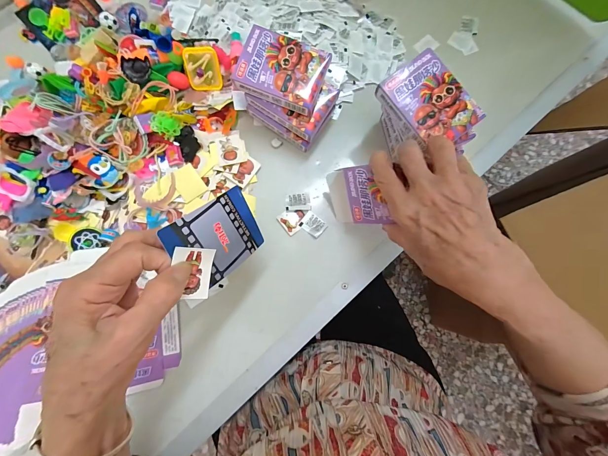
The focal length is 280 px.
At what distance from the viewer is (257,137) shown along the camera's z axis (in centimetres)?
36.7

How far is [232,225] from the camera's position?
9.52 inches

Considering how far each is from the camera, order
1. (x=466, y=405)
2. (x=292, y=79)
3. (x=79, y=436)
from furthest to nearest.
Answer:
(x=466, y=405)
(x=292, y=79)
(x=79, y=436)

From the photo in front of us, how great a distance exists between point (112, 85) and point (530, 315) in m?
0.487

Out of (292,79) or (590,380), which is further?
(292,79)

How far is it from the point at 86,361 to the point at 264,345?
0.638 feet

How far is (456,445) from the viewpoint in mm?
240

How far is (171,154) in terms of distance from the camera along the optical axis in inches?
13.15

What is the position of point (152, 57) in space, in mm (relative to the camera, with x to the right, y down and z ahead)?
(-186, -209, 338)

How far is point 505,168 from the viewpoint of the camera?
3.386 ft

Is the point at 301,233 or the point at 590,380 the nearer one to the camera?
the point at 590,380

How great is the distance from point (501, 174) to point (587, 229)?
2.704 feet

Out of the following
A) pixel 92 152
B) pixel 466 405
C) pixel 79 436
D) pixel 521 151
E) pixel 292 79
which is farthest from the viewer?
pixel 521 151

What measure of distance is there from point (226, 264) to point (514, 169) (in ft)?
3.919

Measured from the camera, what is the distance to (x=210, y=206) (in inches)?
8.85

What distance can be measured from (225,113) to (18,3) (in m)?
0.346

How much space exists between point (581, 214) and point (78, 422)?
20.40 inches

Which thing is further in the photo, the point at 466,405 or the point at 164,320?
the point at 466,405

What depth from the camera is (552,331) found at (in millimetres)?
211

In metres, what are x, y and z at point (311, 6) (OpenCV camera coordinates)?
(0.010, -0.297, 0.369)

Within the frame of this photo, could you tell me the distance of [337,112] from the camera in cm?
37.3

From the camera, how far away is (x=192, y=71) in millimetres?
348

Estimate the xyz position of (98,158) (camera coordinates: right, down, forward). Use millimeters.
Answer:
(-243, -82, 326)
